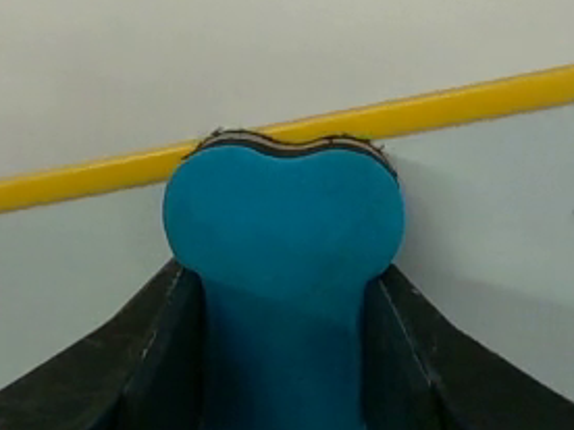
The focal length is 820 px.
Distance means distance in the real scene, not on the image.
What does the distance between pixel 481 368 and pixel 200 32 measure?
1.113ft

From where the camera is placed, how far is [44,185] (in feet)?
0.489

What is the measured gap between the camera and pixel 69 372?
93mm

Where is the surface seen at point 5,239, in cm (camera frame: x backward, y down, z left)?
(-15.3, 0.5, 5.3)

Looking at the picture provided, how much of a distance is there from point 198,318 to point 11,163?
0.306 metres

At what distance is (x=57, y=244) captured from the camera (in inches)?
5.97

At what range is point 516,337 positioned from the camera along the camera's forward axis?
0.503ft

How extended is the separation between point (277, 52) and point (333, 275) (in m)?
0.275

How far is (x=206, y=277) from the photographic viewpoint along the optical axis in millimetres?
131

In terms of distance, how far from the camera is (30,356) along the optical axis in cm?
15.8

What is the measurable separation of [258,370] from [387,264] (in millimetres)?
27

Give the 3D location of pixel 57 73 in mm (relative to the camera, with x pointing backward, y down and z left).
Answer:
(-420, -74, 119)

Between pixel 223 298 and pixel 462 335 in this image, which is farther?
pixel 223 298

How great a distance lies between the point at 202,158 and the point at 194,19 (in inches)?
11.81

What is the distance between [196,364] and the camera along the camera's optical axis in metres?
0.126

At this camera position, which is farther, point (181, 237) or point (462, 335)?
point (181, 237)

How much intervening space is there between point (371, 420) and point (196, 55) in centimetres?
30.7

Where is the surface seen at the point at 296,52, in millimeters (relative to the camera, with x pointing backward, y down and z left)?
(-388, -78, -4)

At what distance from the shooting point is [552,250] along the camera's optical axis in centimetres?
14.8

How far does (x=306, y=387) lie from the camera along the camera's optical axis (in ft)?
0.439
